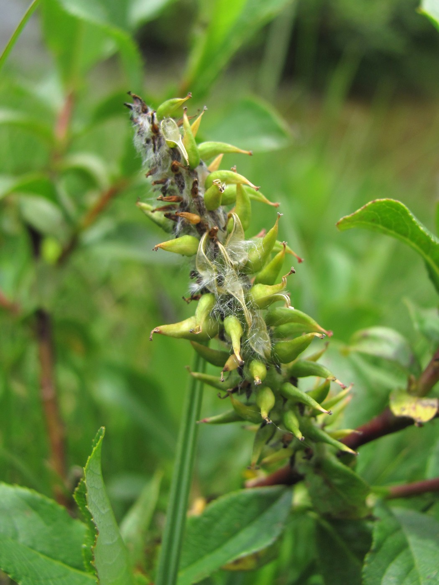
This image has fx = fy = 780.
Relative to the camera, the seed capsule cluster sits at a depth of 8 cm.
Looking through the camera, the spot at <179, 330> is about 8 cm away.
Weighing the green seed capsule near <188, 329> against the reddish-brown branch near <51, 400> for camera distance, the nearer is the green seed capsule.
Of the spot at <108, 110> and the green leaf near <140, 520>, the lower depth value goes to the green leaf near <140, 520>.
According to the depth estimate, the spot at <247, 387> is 9 cm from the camera.
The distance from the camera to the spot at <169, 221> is 9 cm.
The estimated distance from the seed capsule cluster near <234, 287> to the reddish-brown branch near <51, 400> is 7 cm.
